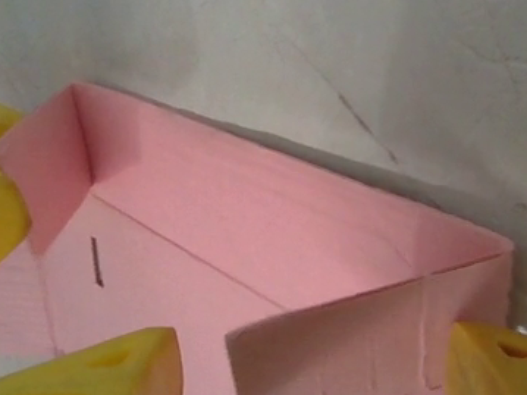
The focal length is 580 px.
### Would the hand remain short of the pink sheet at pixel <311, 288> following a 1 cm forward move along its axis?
yes

